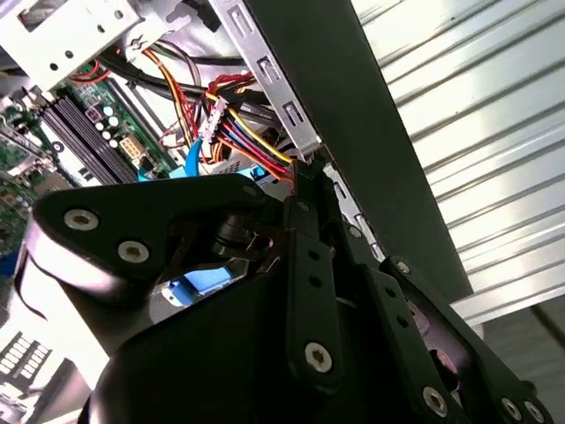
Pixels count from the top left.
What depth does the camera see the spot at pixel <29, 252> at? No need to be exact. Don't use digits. Seventy millimetres
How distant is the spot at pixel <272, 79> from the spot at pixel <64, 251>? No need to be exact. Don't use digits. One hundred eighteen millimetres
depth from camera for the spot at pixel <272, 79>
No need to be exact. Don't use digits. One hundred fifty-six millimetres
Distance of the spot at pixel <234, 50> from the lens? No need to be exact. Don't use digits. Three hundred five millimetres
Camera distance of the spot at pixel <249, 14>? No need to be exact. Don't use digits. One hundred forty-two millimetres
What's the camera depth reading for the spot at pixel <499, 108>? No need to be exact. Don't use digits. Three hundred thirty-one millimetres
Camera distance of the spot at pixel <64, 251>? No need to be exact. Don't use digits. Sixty-six millimetres
